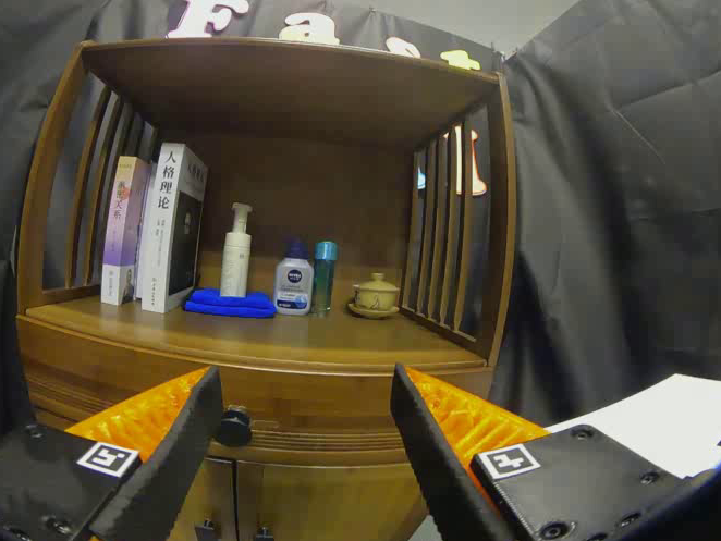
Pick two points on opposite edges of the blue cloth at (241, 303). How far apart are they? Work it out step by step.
Actual span ≈ 13.4 cm
Opposite edges: (187, 300), (276, 306)
Apparent span = √((276 - 187)² + (306 - 300)²) = 89 px
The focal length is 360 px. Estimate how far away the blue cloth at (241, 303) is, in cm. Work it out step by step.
Depth = focal length · actual span / apparent span = 360 · 13.4 / 89 = 54.2 cm
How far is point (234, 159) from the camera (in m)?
0.686
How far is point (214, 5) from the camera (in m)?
1.147
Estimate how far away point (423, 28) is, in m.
1.455
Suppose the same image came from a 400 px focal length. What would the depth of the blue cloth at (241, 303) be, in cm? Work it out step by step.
Depth = focal length · actual span / apparent span = 400 · 13.4 / 89 = 60.2 cm
